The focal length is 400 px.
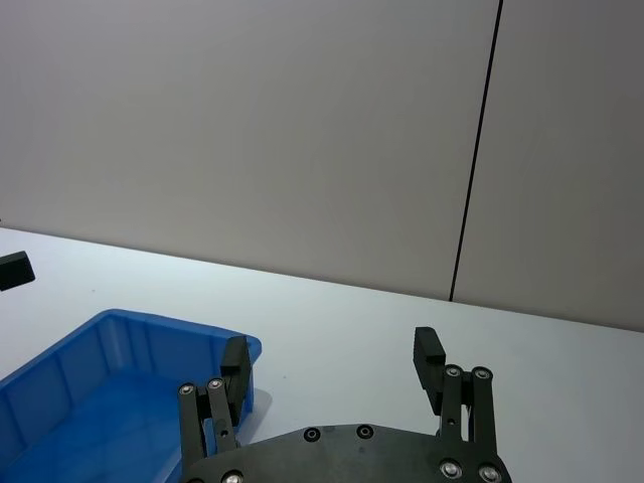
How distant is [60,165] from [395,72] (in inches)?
23.09

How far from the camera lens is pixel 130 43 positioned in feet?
1.870

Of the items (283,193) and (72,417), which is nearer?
(72,417)

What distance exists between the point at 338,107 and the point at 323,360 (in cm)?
32.4

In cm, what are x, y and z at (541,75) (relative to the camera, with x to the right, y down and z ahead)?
(25.4, -19.0, 44.9)

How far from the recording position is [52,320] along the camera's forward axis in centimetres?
51.2

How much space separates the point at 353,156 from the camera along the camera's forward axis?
0.545 meters

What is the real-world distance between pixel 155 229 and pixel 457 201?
0.496 m

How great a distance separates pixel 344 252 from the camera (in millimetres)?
604

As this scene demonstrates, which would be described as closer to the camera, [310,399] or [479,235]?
[310,399]

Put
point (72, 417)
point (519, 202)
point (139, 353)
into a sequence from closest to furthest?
point (72, 417) → point (139, 353) → point (519, 202)

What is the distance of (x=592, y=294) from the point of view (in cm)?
52.5

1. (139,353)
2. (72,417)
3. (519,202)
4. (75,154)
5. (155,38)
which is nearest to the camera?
(72,417)

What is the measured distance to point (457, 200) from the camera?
20.82 inches

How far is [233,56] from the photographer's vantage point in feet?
1.767

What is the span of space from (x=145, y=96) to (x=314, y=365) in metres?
0.467

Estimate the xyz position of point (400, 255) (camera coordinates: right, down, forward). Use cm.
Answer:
(11.9, 1.9, 58.1)

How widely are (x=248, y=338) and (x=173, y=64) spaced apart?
1.380 ft

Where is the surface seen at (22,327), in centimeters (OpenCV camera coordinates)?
(-37.5, 10.8, 49.4)

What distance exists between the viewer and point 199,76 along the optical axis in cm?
56.2

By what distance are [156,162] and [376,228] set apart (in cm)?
36.6

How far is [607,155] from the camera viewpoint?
1.503 ft

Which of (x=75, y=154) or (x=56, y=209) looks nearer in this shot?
(x=75, y=154)
